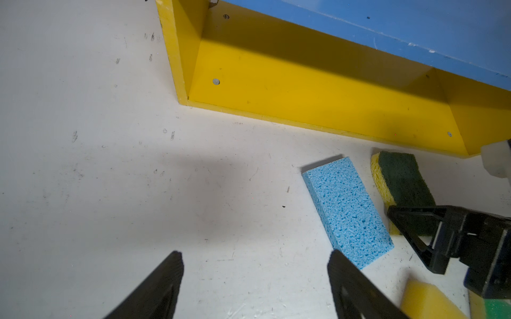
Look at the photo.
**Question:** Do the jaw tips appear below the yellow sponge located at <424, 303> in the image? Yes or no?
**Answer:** No

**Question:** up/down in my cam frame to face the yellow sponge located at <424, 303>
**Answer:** down

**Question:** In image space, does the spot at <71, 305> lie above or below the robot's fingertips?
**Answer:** Below

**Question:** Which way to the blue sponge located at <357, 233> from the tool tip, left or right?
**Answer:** right

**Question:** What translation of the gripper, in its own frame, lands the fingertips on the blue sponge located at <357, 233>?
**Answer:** Right by 12.7 cm / down by 9.1 cm / forward by 9.4 cm

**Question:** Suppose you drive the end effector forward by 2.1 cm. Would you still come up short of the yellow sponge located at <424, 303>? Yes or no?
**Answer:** Yes

